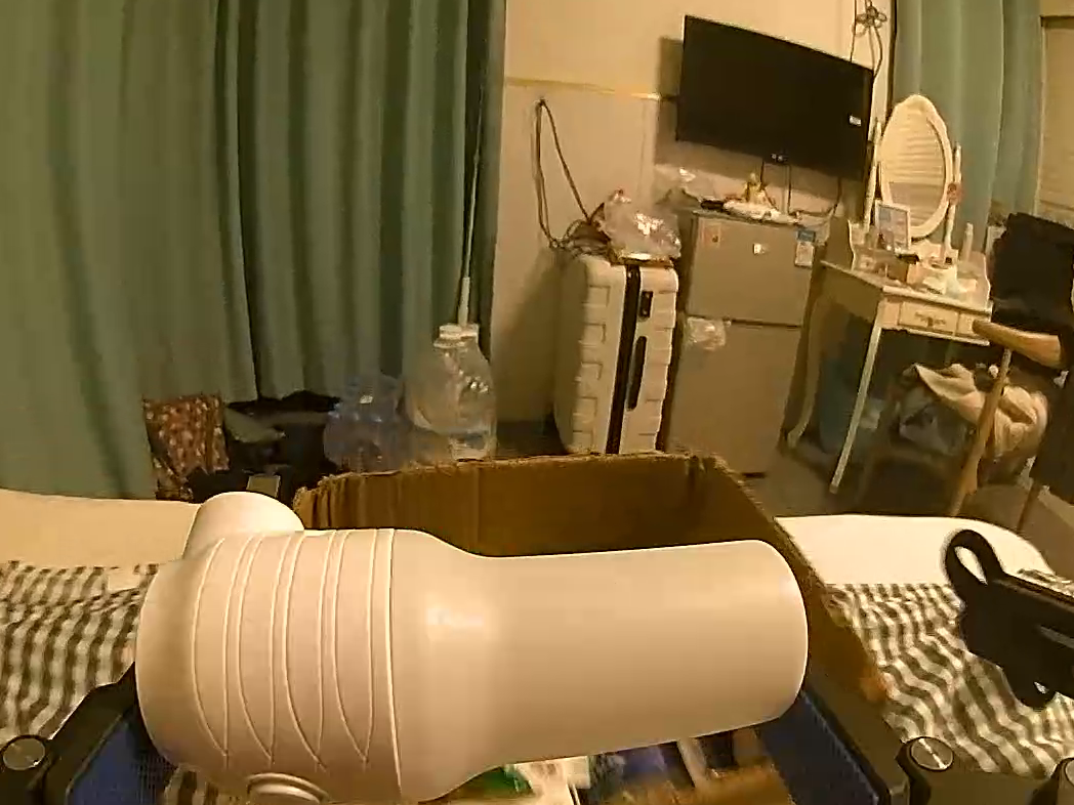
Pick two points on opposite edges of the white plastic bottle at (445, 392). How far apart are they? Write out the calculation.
Real span ≈ 23.0 cm
Endpoints: (407, 397), (493, 387)
Span in pixels = √((493 - 407)² + (397 - 387)²) = 87 px
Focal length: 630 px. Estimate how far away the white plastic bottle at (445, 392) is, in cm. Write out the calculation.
Distance from the camera = focal length × real span / span in pixels = 630 × 23.0 / 87 = 166.6 cm
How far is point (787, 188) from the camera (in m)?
1.842
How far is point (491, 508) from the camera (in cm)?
40.8
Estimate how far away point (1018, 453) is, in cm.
119.7
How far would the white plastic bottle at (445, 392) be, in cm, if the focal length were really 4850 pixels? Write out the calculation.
Distance from the camera = focal length × real span / span in pixels = 4850 × 23.0 / 87 = 1282.2 cm
